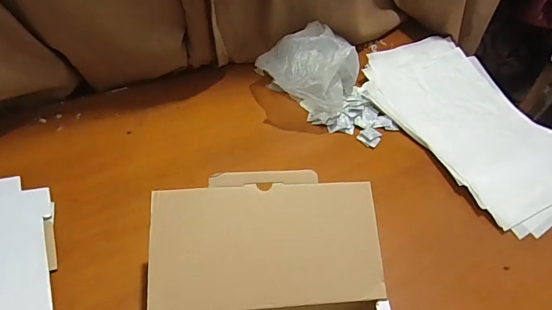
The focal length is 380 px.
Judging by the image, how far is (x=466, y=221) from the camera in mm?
626

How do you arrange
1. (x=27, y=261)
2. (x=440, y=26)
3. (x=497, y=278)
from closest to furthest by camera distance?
(x=27, y=261) → (x=497, y=278) → (x=440, y=26)

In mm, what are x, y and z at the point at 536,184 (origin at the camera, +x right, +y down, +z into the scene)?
(458, 51, 673)

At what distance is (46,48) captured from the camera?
610 mm

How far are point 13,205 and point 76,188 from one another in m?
0.087

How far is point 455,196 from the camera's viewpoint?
0.650 m

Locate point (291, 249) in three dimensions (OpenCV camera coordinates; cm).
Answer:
(2.0, 11.7, 47.5)

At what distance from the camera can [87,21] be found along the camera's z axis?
58.8 cm

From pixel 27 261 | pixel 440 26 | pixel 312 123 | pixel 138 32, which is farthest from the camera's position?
pixel 440 26

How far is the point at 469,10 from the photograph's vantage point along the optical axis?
2.724ft

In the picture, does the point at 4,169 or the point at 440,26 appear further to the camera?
the point at 440,26

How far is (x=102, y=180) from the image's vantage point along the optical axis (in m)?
0.631

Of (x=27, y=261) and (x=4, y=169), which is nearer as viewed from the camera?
(x=27, y=261)

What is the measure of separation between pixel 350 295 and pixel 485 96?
559mm

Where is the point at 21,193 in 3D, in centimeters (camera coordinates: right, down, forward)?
(-39.0, 5.9, 58.7)

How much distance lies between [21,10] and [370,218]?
56.5 centimetres

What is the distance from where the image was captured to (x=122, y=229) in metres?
0.592

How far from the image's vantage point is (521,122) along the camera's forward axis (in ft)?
2.443

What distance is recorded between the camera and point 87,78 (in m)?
0.693

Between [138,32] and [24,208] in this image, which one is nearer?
[24,208]

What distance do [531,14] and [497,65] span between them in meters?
0.349

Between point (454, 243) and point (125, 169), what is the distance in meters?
0.553

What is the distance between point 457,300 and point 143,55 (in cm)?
64.8
